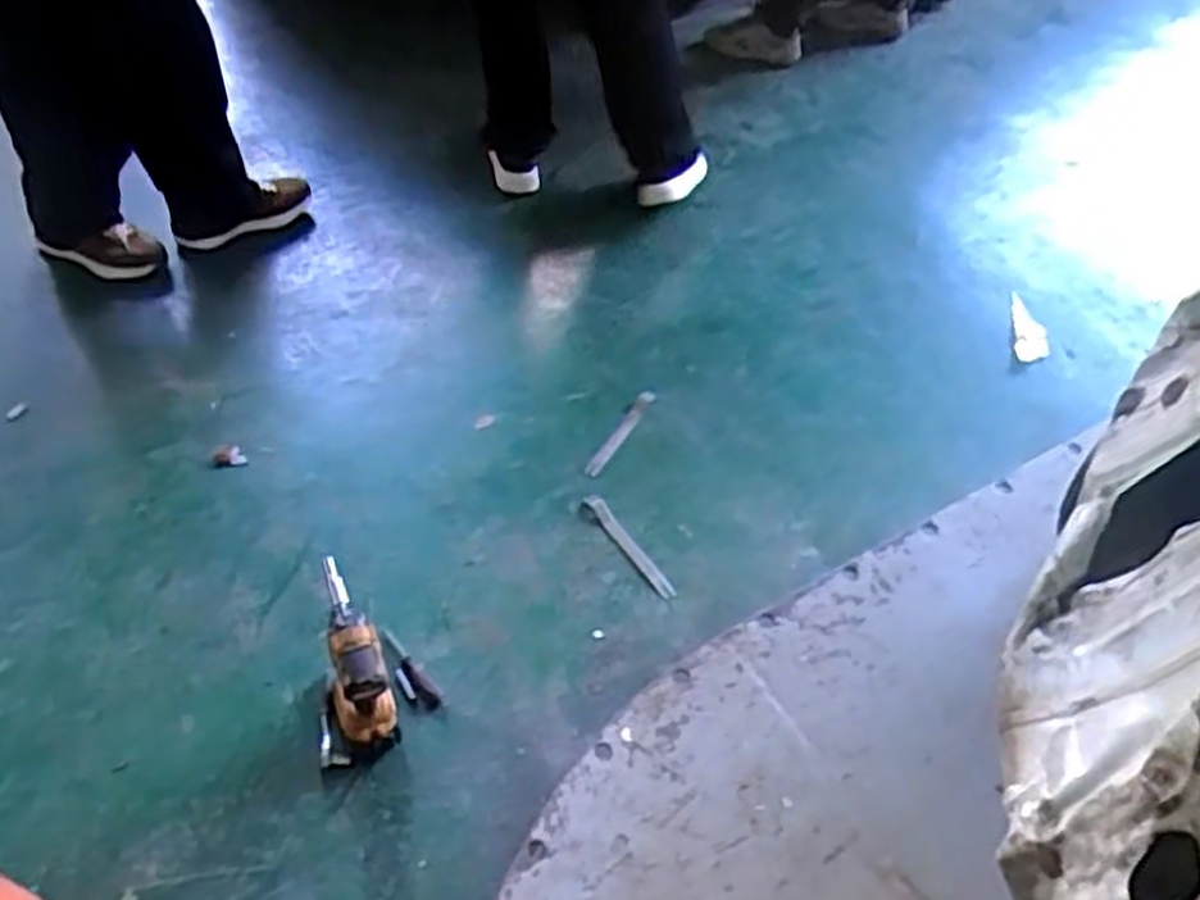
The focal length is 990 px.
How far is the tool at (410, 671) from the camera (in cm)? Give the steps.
Edges: (380, 630), (439, 708)
Physical span across the line of sight ≈ 14.8 cm
Apparent span = √((439 − 380)² + (708 − 630)²) = 98 px
Depth = focal length × physical span ÷ apparent span = 990 × 14.8 ÷ 98 = 149.5 cm
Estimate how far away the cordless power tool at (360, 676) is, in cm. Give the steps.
Edges: (331, 555), (331, 769)
Physical span across the line of sight ≈ 29.5 cm
Apparent span = 769 − 555 = 214 px
Depth = focal length × physical span ÷ apparent span = 990 × 29.5 ÷ 214 = 136.5 cm
